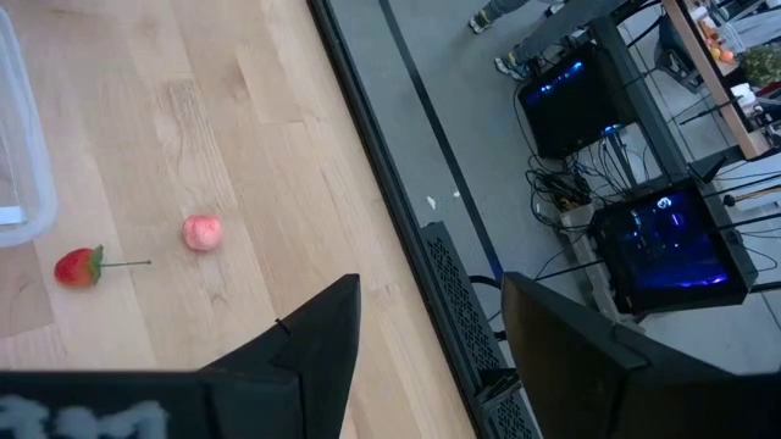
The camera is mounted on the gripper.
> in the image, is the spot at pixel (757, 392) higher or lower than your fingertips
lower
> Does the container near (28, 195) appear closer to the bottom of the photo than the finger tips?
no
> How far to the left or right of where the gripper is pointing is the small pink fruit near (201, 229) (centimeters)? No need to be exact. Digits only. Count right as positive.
-16
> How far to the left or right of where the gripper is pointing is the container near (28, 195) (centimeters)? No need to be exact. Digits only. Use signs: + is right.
-23
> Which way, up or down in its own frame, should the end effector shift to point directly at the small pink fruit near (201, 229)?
down
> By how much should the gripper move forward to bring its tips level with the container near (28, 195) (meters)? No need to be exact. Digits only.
0.13
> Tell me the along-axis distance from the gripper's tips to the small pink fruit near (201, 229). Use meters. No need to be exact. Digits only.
0.19
